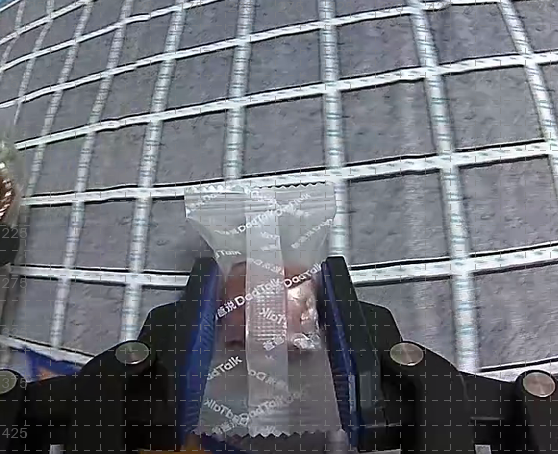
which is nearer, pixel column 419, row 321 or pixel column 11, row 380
pixel column 11, row 380
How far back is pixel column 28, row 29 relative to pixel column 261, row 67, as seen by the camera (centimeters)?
9.2 centimeters
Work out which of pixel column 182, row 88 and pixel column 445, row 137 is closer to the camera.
pixel column 445, row 137
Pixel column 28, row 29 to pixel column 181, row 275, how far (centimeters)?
25.6 centimeters
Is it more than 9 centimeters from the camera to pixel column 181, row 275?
yes
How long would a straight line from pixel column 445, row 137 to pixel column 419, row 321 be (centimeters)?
6.5 centimeters
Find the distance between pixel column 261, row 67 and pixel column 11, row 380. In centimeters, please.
16.0 centimeters
